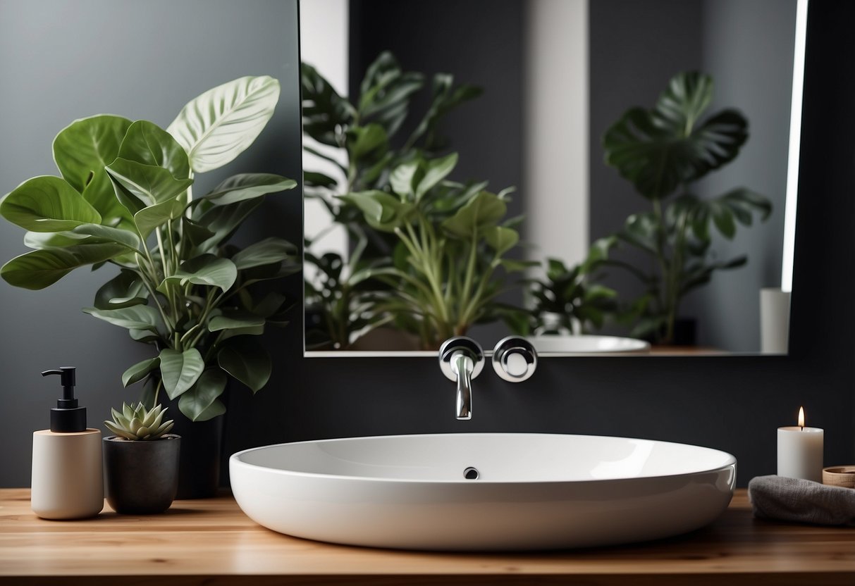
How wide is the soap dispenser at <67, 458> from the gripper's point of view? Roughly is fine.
~8 cm
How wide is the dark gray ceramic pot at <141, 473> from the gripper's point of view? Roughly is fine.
~9 cm
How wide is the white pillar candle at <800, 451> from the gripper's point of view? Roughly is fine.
~5 cm
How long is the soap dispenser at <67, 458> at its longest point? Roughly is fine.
~17 cm
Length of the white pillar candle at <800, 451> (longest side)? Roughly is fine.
~9 cm
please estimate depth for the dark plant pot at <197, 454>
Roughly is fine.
~161 cm
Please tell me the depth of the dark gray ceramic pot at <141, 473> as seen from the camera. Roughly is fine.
~151 cm
